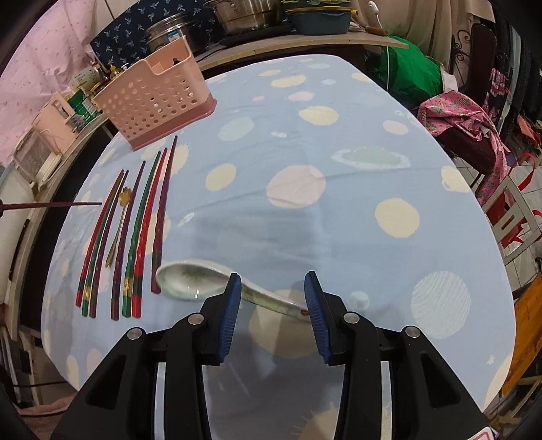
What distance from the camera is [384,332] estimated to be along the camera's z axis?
72mm

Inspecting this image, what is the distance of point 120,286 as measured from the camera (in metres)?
0.166

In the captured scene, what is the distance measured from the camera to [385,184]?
0.497 feet

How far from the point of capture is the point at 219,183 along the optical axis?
0.644ft

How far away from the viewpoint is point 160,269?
14.4 centimetres

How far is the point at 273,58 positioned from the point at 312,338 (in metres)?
0.679

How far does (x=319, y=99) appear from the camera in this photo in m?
0.241

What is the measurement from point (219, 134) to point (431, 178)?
0.801 ft

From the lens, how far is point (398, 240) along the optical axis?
0.127 meters

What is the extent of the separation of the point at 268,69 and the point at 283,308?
46.7 centimetres

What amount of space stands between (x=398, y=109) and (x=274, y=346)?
29.1 centimetres

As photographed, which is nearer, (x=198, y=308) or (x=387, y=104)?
(x=198, y=308)

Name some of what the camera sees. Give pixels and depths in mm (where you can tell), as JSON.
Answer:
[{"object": "white ceramic spoon", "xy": [190, 279], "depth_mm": 145}, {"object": "chopsticks", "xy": [142, 230], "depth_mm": 193}, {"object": "chair", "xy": [465, 149]}]

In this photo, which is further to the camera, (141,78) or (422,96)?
(422,96)

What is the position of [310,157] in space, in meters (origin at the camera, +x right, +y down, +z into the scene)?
(0.035, -0.064, 0.184)

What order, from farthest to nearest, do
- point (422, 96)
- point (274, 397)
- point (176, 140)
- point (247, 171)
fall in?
1. point (422, 96)
2. point (176, 140)
3. point (247, 171)
4. point (274, 397)

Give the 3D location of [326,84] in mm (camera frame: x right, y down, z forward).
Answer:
(85, -224, 266)

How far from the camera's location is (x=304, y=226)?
0.495 feet
